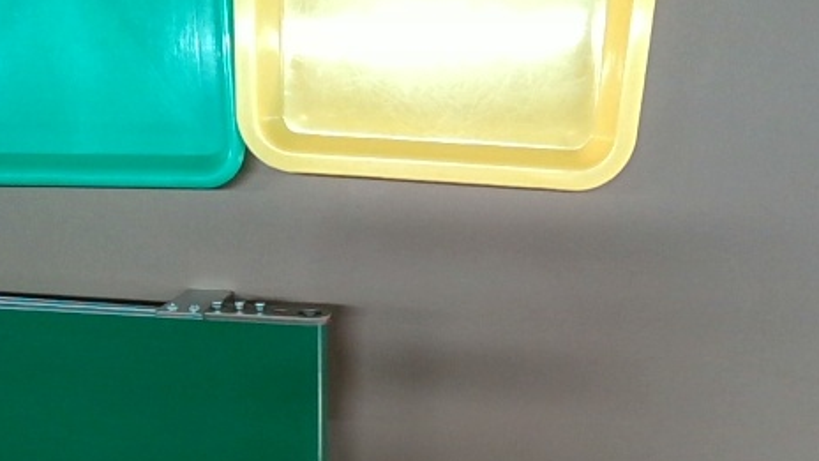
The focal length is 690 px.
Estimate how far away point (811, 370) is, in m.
0.517
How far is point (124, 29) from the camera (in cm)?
46.4
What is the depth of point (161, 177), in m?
0.471
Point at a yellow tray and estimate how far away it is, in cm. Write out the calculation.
Position in the image: (422, 41)
Edges: (237, 47), (646, 47)
Span in pixels = 646 - 237 = 409 px
True span ~ 26.4 cm
Distance = focal length * true span / span in pixels = 690 * 26.4 / 409 = 44.5 cm
